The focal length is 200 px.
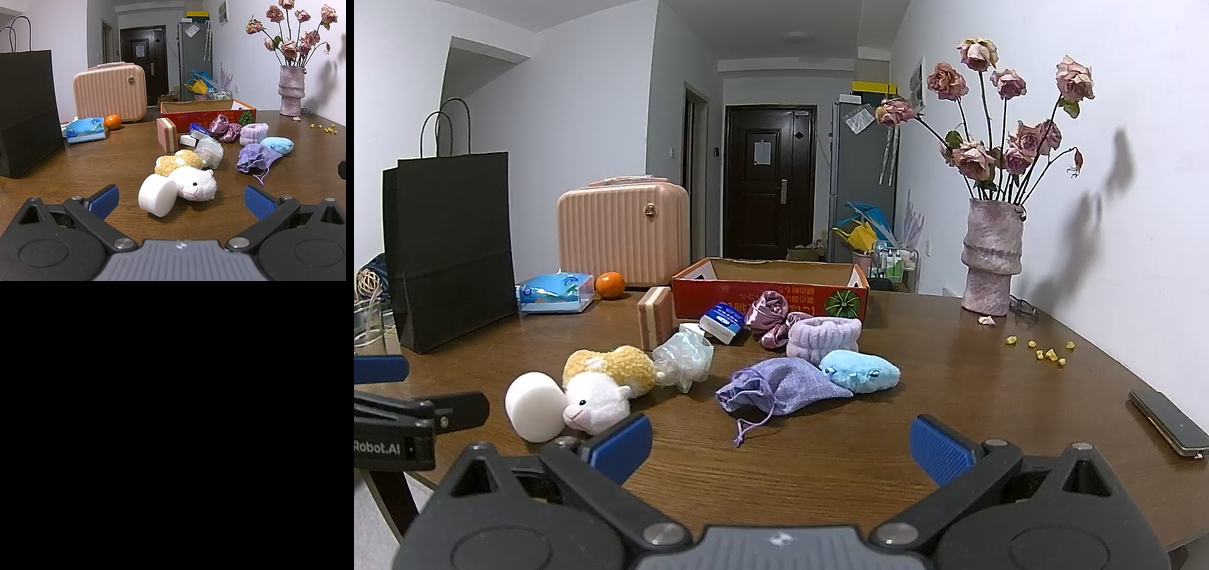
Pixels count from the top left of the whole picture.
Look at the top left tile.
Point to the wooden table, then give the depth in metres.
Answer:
[104,161], 0.476 metres

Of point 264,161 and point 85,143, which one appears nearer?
point 264,161

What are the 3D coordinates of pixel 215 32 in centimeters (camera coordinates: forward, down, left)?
(270.0, -169.3, -65.1)

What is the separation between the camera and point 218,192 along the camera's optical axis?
0.336 m

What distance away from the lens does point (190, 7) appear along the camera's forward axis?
10.985 ft

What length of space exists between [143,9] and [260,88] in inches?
156.26

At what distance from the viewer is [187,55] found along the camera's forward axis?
3.105 m

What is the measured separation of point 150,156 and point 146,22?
4917 mm

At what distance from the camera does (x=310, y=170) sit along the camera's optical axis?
14.29 inches

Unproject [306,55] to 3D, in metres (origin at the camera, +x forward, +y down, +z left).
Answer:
(0.680, -0.387, -0.599)

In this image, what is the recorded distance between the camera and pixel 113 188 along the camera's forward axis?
13.5cm

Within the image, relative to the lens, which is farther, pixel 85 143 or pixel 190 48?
pixel 190 48

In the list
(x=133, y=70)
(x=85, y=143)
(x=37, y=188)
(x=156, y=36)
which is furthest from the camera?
(x=156, y=36)

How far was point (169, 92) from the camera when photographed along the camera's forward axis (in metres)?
5.073

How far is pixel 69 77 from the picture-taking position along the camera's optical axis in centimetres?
266.8

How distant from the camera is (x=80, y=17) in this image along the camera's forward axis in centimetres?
234.0

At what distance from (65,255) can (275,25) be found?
62.18 inches

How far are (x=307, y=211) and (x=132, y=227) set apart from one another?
0.244 meters
